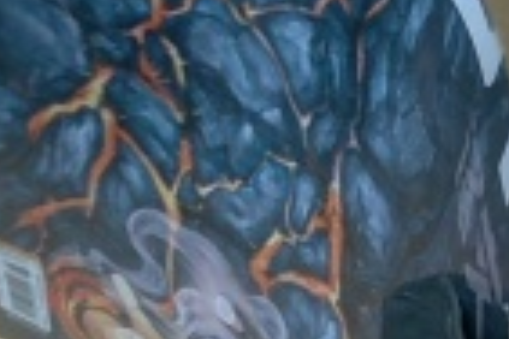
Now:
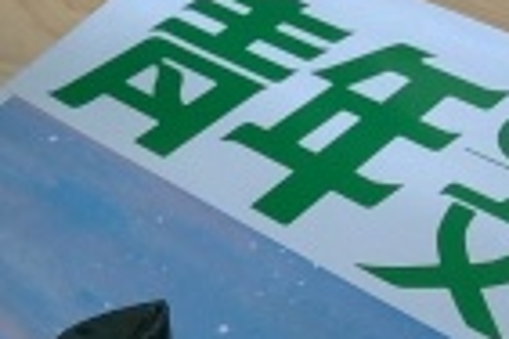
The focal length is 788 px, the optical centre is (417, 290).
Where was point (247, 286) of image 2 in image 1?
out of view
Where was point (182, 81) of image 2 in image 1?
out of view
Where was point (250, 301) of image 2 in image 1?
out of view
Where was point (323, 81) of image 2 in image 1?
out of view
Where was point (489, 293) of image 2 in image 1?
out of view
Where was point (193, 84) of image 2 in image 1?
out of view
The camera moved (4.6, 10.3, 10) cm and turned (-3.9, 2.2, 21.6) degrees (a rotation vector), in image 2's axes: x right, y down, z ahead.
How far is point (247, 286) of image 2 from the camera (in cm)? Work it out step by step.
In image 1: out of view, so can't triangulate
Depth: about 14.7 cm
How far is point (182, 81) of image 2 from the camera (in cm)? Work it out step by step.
In image 1: out of view, so can't triangulate
Depth: about 17.8 cm
